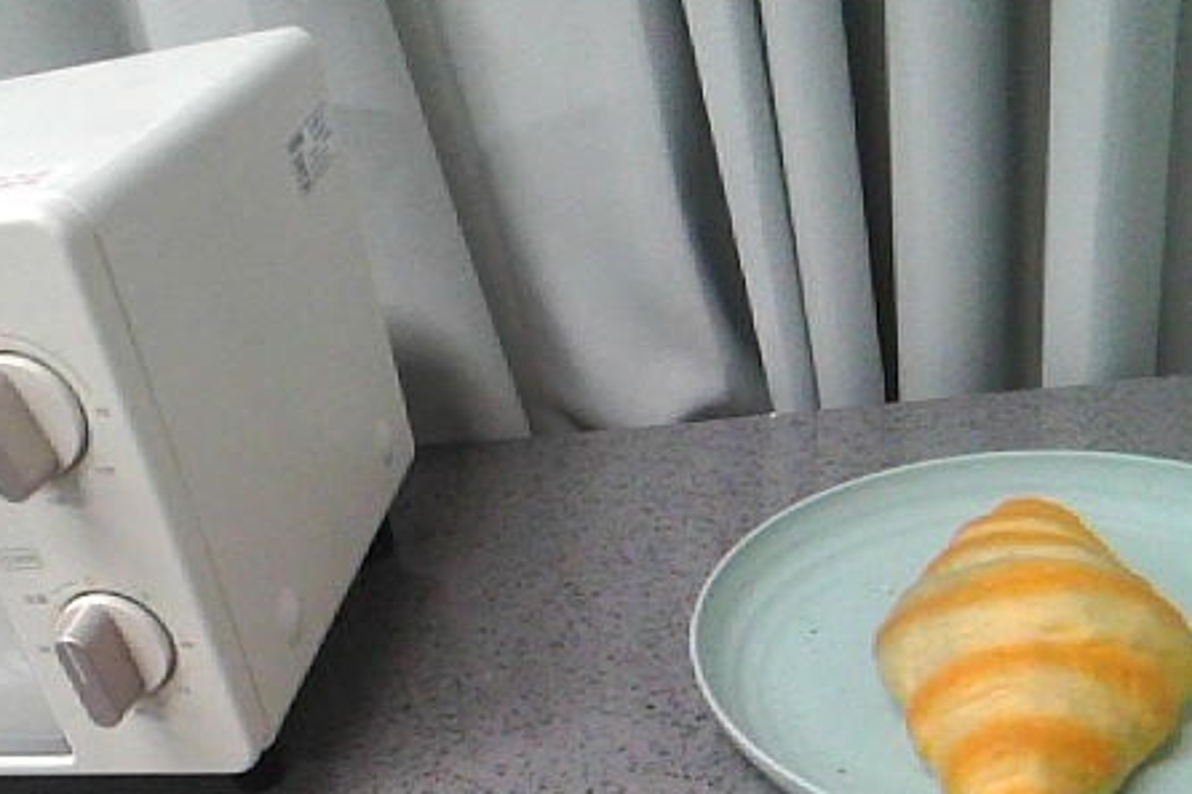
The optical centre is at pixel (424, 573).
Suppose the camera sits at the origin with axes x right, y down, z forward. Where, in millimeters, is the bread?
(160, 25, 343)
